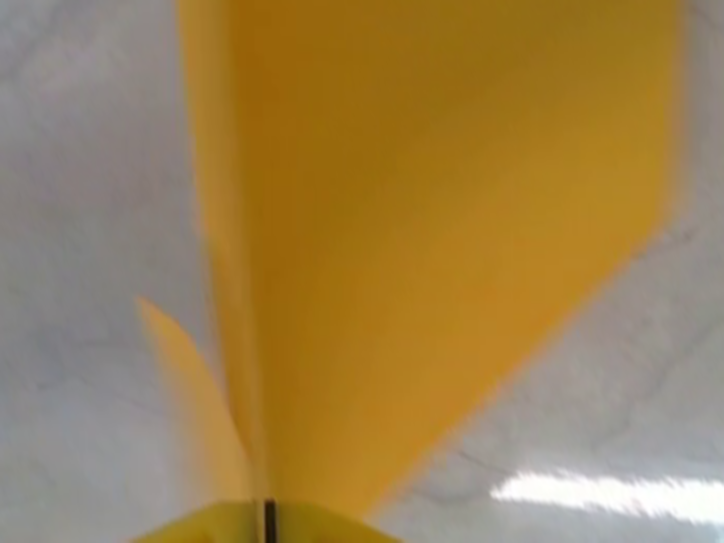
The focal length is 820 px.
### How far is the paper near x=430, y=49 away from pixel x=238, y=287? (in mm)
Roughly 98 millimetres in a straight line.

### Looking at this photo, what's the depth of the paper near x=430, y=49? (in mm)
Close to 197 millimetres.

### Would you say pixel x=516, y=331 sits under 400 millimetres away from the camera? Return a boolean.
True

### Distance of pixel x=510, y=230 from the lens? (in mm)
It's roughly 202 millimetres from the lens.

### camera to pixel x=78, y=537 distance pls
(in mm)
Around 340 millimetres.

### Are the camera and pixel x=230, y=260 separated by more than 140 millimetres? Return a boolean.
True

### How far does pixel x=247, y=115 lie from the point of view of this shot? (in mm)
Depth: 231 millimetres.

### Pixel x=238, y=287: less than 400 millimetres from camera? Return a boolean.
True

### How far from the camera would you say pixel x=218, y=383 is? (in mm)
I'd estimate 271 millimetres.

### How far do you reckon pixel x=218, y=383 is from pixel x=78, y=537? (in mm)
Around 126 millimetres.

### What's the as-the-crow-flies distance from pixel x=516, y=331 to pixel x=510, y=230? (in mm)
Around 26 millimetres, point to point.

